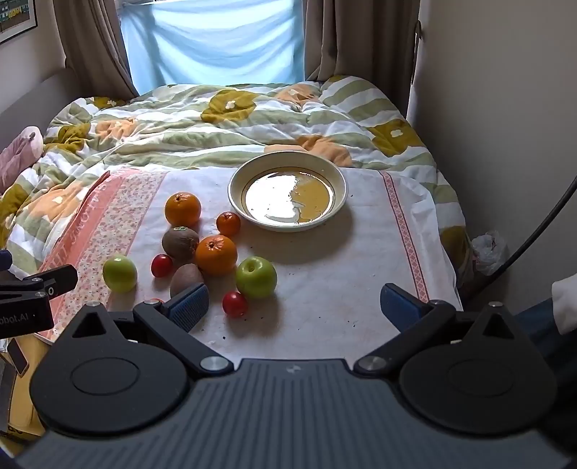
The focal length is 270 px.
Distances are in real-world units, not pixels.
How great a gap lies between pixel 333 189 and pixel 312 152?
452mm

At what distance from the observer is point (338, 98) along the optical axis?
114.6 centimetres

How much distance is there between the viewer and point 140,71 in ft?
4.540

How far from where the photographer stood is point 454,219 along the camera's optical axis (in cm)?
64.2

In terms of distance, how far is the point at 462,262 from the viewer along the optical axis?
0.646 meters

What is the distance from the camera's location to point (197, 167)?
84.8 centimetres

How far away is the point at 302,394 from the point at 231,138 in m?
0.983

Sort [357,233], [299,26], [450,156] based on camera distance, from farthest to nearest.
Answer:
[299,26] → [450,156] → [357,233]

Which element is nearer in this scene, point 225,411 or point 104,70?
point 225,411

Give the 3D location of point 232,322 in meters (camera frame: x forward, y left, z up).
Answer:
(0.320, 0.075, -0.126)

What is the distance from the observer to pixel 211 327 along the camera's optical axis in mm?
315

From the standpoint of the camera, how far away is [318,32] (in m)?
1.093

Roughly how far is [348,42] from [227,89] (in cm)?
63.0

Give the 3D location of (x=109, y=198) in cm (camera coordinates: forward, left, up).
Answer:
(48.2, 39.4, 5.3)

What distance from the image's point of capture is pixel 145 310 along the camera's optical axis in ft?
0.260

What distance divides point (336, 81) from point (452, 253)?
0.976 meters

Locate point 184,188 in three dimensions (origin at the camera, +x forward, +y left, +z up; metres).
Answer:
(0.499, 0.212, 0.068)

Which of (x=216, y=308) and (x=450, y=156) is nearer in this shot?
(x=216, y=308)

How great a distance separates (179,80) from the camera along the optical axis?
4.787 feet

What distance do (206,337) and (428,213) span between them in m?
0.390

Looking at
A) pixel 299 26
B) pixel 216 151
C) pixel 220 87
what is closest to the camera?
pixel 216 151

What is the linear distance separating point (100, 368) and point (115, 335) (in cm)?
1.7

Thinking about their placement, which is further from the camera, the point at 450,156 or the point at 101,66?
the point at 101,66
